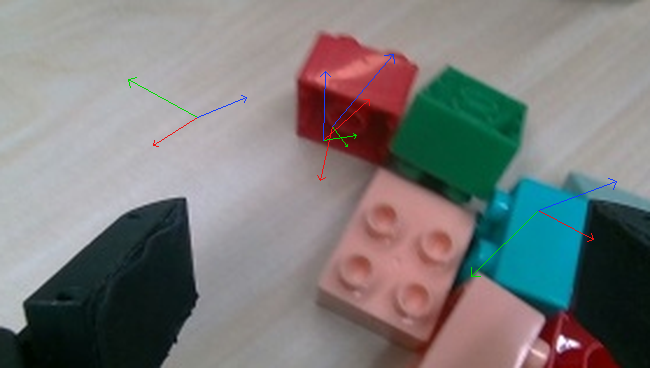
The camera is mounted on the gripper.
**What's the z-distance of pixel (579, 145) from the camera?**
6.9 in

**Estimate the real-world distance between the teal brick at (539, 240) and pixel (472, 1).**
4.6 in

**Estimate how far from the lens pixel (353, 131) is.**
6.3 in

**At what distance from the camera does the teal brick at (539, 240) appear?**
5.0 in

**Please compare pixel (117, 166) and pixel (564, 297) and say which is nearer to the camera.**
pixel (564, 297)

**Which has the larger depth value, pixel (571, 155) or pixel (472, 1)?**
pixel (472, 1)

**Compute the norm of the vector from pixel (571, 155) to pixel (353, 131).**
3.1 in

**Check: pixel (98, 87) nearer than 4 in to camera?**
nope

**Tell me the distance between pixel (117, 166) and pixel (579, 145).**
6.2 in

